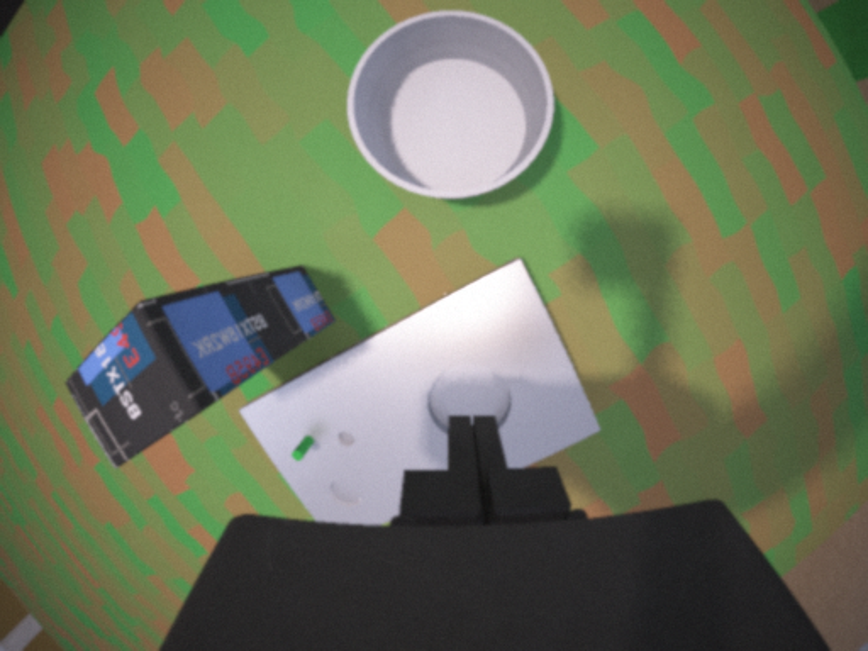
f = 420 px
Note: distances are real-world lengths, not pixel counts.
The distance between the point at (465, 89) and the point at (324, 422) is 0.17 m.
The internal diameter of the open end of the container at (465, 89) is 0.07 m.
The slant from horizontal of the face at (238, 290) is 90 deg.
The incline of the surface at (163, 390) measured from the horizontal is 0 deg.
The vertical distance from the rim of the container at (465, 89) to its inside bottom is 0.04 m.
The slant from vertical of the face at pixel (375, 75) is 5 deg.
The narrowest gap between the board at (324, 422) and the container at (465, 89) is 0.03 m.
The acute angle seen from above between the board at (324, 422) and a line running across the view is 29 deg.
